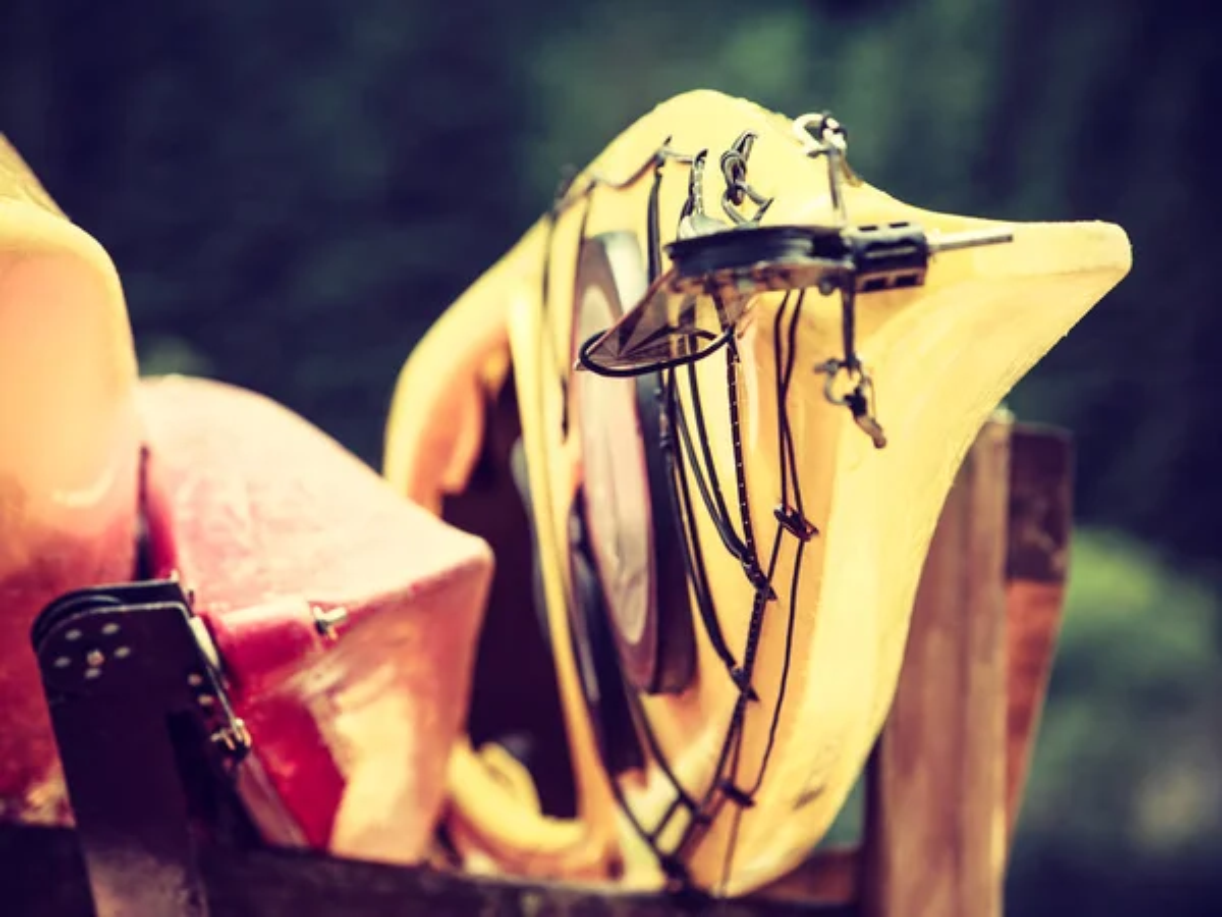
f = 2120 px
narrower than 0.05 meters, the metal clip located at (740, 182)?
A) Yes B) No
A)
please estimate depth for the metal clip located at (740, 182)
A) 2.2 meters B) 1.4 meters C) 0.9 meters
B)
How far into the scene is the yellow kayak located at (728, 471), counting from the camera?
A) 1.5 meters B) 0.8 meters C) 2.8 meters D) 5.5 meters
A)
